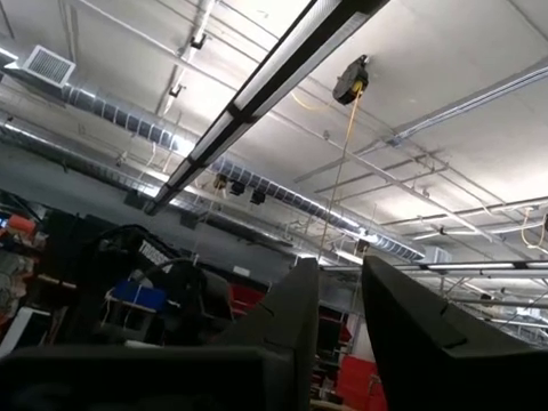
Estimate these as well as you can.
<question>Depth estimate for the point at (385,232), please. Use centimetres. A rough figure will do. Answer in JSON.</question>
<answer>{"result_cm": 469}</answer>
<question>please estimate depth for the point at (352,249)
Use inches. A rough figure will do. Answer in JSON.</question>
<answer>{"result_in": 205}</answer>
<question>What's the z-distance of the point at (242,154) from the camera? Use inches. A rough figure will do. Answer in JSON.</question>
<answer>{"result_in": 165}</answer>
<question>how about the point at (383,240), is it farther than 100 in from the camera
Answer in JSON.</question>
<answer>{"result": true}</answer>
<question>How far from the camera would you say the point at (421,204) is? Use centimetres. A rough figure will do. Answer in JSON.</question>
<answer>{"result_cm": 407}</answer>
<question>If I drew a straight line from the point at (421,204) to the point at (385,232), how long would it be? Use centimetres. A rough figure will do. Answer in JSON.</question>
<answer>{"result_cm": 75}</answer>
